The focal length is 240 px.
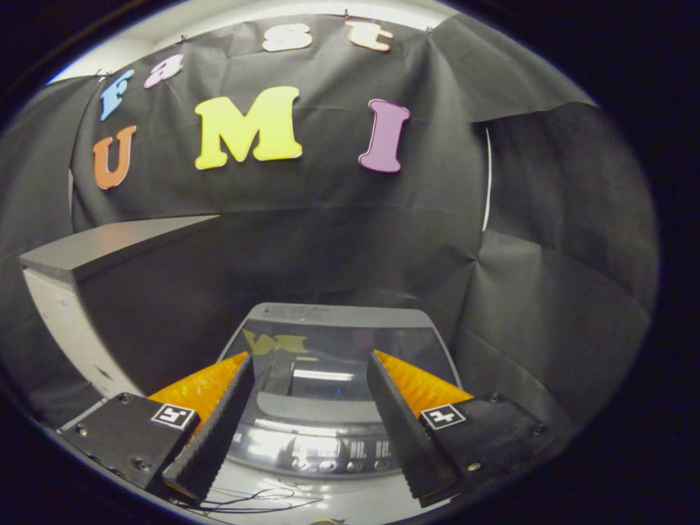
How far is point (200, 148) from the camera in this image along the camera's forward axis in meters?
0.560

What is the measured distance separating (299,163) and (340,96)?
0.299m

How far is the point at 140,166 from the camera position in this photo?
1.743 ft

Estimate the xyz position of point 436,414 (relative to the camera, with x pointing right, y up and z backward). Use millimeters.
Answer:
(38, -68, -68)

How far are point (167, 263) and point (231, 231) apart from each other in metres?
0.448

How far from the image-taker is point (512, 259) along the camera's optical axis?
55.7cm

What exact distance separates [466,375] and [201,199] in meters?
1.133

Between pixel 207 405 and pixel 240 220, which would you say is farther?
pixel 240 220

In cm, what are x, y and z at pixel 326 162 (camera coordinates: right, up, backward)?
(-6.1, 34.3, -64.0)

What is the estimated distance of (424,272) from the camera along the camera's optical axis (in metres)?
0.782

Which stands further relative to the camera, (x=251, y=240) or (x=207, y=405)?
(x=251, y=240)

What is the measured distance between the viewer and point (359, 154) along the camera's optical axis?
0.642m

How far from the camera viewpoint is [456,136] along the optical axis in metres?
0.607

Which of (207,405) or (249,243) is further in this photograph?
(249,243)

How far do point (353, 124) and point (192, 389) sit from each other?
0.766 metres

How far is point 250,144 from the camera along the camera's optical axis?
581 mm

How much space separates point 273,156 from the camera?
0.608 metres
